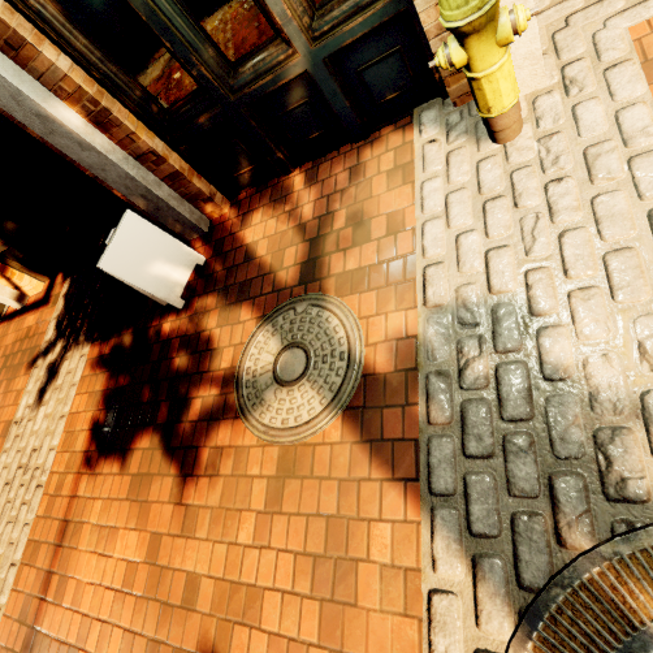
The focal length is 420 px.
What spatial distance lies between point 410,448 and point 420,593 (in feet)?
2.14

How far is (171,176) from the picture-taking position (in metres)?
3.72

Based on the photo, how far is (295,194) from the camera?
3.61m

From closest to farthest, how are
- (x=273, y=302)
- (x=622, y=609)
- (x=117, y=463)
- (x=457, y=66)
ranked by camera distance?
(x=622, y=609) < (x=457, y=66) < (x=273, y=302) < (x=117, y=463)

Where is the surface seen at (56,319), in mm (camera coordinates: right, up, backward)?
(-3503, 88, -5294)

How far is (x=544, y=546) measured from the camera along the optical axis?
1.69 metres

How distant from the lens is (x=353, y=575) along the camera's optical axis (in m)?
2.06

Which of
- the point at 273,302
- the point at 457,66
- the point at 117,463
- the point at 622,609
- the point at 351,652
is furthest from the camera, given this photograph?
the point at 117,463

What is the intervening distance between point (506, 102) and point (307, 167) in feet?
5.74

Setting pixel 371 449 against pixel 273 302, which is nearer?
pixel 371 449

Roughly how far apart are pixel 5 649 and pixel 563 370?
4642 mm

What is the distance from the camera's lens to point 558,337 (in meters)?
1.99

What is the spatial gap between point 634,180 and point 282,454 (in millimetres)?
2388

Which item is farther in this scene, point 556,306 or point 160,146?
point 160,146

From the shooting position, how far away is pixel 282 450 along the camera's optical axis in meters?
2.59

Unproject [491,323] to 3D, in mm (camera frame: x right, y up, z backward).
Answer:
(852, 14, -2194)

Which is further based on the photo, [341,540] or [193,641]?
[193,641]

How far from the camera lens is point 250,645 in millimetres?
2178

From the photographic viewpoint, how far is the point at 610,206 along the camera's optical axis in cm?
212

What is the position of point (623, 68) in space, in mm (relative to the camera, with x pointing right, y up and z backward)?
(1639, 1424, -2400)

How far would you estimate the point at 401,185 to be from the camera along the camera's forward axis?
2.99 metres

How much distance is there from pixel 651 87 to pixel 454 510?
2.42 meters

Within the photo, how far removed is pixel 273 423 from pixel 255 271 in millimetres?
1386
